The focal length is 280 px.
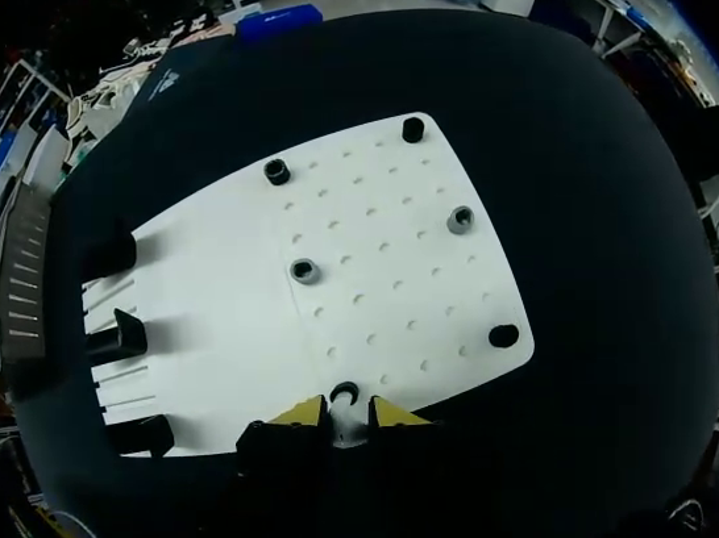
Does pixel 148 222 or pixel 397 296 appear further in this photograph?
pixel 148 222

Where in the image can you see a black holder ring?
(344, 392)

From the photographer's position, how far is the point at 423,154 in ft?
0.479

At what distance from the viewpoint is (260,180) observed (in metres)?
0.149

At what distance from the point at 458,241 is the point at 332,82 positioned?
0.152m

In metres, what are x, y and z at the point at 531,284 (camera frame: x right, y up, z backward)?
(0.097, -0.007, -0.135)

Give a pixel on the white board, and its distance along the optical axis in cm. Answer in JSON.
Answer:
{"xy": [383, 240], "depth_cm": 13.7}

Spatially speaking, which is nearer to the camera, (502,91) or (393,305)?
(393,305)

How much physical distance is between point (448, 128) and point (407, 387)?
0.158 meters

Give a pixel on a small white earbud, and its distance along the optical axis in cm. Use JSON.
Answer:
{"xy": [344, 424], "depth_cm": 11.7}

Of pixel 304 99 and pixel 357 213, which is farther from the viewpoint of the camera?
pixel 304 99

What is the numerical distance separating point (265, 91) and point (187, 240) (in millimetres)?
133

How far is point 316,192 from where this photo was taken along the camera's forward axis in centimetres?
14.5

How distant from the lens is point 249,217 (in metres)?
0.144

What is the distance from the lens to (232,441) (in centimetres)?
12.0

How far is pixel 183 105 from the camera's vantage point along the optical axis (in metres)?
0.190

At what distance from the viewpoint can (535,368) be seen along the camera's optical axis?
12.5cm

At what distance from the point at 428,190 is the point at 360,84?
0.107 metres

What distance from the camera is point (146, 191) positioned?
0.170 meters

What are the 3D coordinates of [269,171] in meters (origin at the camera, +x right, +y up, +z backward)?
(-0.048, 0.054, -0.139)
